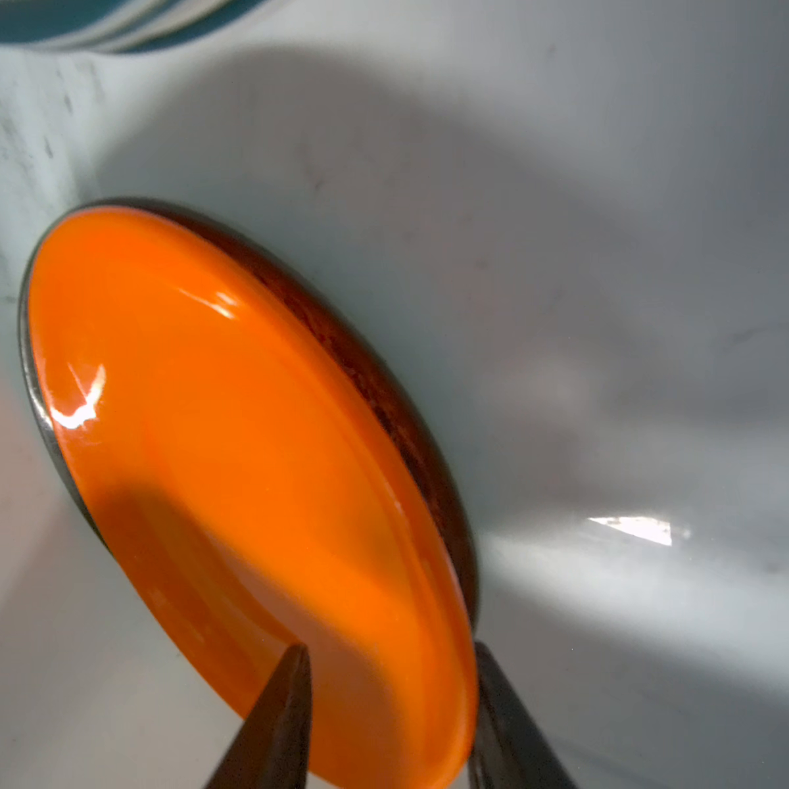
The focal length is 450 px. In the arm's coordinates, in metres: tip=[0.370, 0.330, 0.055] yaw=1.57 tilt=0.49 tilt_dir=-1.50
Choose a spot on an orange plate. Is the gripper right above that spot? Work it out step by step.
Orange plate: pixel (215, 423)
Going straight down, the gripper lands at: (429, 559)
Offset right in the image ≈ -0.058 m
Offset up in the image ≈ 0.031 m
Image right, in the arm's axes = (cos(yaw), sin(yaw)) = (cos(1.57), sin(1.57)) = (0.001, 1.000)
Image up, in the arm's axes = (-sin(yaw), cos(yaw)) = (-1.000, 0.001)
Move = offset right · image right + offset up · image up = -0.058 · (0.001, 1.000) + 0.031 · (-1.000, 0.001) = (-0.031, -0.058) m
Target = tip + move = (0.370, 0.330) + (-0.031, -0.058) = (0.339, 0.272) m
Distance to move = √((-0.031)² + (-0.058)²) = 0.066 m
Lined up (within 0.02 m)? 0.066 ≥ 0.02, so no
